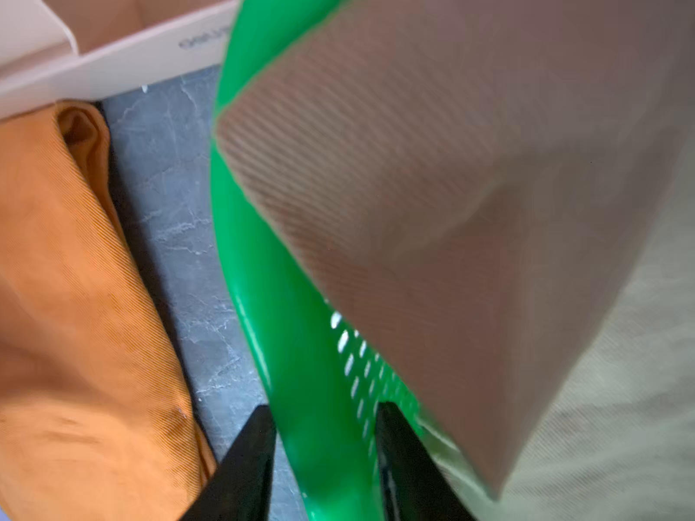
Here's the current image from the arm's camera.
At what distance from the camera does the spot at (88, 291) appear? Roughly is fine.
Looks like 0.17m.
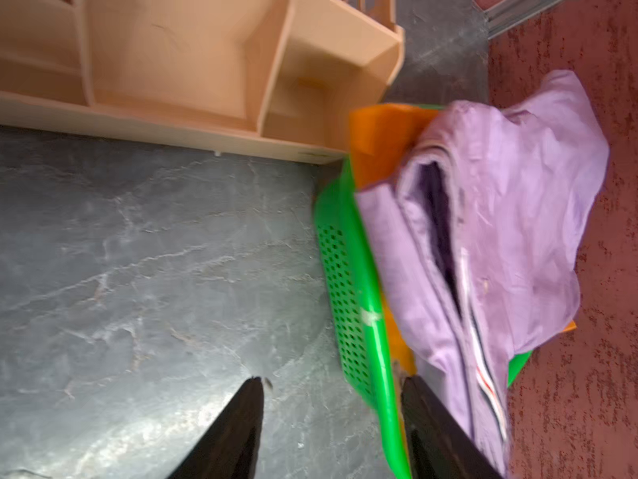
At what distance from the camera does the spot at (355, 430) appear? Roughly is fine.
Looks like 0.29m.
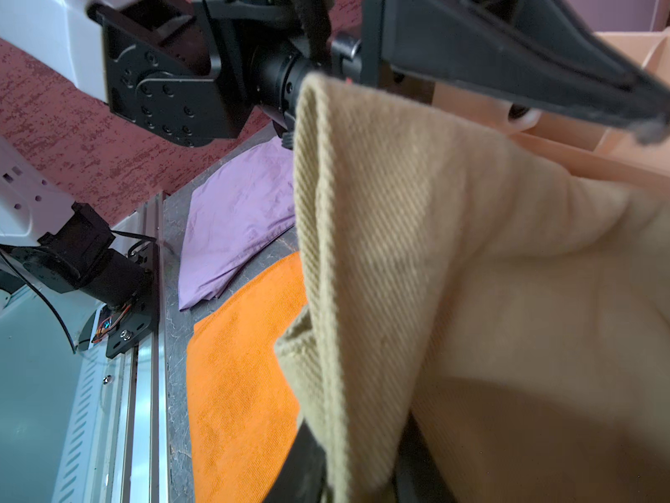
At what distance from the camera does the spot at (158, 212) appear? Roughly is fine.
Looks like 0.62m.
